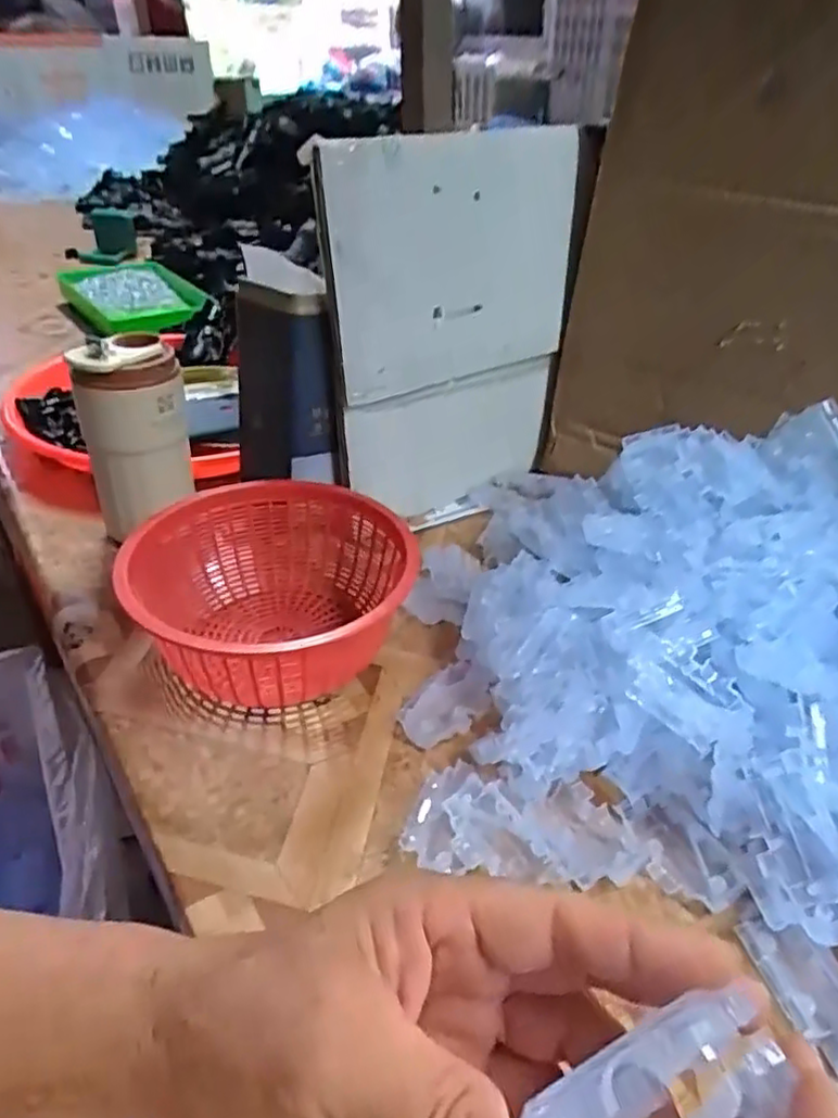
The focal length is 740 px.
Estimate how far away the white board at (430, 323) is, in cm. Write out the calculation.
Opposite edges: (415, 134), (415, 519)
Actual size ≈ 30.8 cm
Size in the image = 519 - 134 = 385 px
Distance from the camera = focal length · actual size / size in the image = 740 · 30.8 / 385 = 59.2 cm
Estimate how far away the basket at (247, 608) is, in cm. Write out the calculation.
Opposite edges: (112, 575), (417, 575)
Actual size ≈ 20.6 cm
Size in the image = 417 - 112 = 305 px
Distance from the camera = focal length · actual size / size in the image = 740 · 20.6 / 305 = 50.0 cm
